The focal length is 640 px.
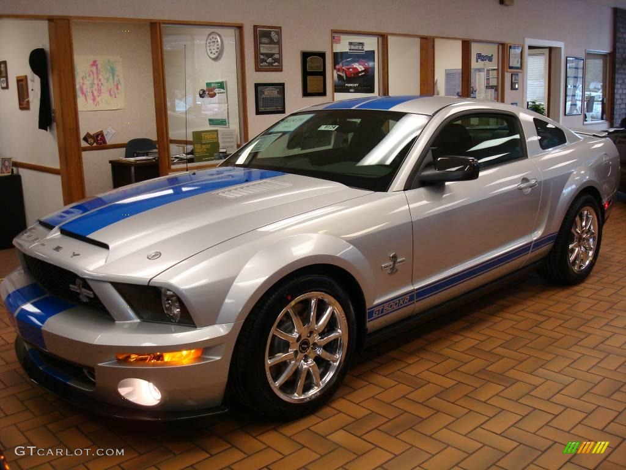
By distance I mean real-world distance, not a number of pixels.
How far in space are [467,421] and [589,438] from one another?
19.7 inches

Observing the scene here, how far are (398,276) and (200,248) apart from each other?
1077 mm

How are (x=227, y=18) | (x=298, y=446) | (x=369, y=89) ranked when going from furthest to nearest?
(x=369, y=89) → (x=227, y=18) → (x=298, y=446)

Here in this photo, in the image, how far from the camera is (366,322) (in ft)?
10.1

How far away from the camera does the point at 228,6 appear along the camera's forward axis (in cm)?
705

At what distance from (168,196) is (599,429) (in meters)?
2.27

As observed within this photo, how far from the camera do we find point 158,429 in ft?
9.22

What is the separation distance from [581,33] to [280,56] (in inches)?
347

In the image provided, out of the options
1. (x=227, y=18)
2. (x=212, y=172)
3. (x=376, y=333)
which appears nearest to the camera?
(x=376, y=333)

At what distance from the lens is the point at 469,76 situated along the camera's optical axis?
1053cm

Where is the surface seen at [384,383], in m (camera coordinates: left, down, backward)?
(-0.36, 0.76, -3.26)

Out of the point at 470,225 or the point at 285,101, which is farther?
the point at 285,101

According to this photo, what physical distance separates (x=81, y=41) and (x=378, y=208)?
24.9ft

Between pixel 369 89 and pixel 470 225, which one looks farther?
pixel 369 89

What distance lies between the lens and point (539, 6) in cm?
1193

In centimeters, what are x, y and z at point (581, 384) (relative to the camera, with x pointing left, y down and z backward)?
(-135, 75, -319)

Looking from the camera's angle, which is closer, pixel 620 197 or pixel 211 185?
pixel 211 185

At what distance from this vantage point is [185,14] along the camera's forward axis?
264 inches

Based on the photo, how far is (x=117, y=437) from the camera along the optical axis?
9.07 ft

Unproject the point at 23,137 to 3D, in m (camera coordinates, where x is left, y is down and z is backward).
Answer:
(3.25, -1.10, -7.16)

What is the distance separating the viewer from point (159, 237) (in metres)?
2.65

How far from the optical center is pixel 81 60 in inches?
364

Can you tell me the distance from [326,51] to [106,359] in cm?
637
